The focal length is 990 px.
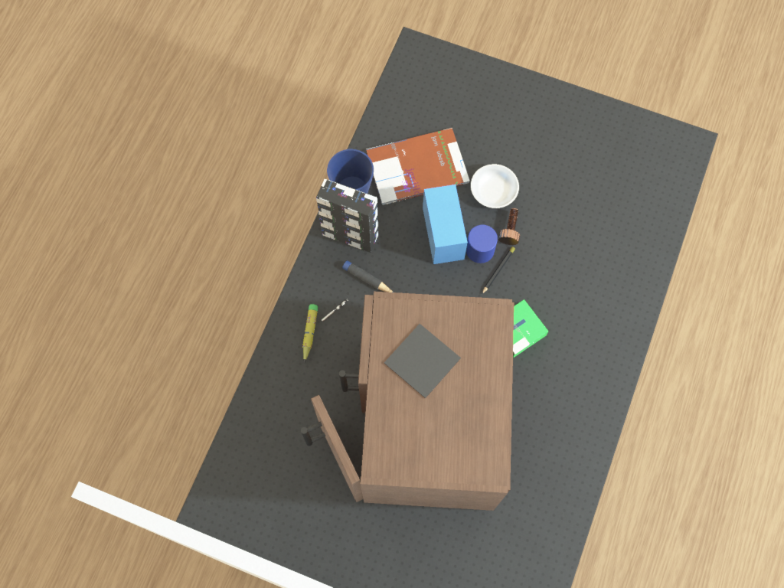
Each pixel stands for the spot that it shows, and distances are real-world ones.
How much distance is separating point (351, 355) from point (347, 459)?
1.040 ft

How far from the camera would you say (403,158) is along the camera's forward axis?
75.45 inches

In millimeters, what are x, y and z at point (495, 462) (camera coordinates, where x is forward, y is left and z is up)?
(1513, -159, -258)

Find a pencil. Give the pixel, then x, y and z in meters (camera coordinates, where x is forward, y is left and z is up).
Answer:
(498, 269), at (1.844, -0.200, 0.046)

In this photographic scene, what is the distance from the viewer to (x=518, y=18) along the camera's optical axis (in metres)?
2.95

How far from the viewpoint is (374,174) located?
190.6cm

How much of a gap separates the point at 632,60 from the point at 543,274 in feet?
4.31

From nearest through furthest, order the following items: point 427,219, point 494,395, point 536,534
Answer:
point 494,395 → point 536,534 → point 427,219

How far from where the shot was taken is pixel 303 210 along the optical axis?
2.75 meters

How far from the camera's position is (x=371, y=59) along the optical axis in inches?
114.47

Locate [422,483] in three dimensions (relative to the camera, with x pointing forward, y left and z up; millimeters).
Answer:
(1502, -46, -288)

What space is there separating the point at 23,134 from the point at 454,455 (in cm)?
188.1

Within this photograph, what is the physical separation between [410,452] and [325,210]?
18.89 inches

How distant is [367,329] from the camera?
158.2cm

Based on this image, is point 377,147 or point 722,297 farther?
point 722,297

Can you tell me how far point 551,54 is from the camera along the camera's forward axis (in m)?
2.91

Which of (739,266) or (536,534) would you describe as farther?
(739,266)

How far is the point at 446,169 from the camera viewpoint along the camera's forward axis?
6.263 ft

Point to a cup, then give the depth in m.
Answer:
(351, 169), 1.890 m
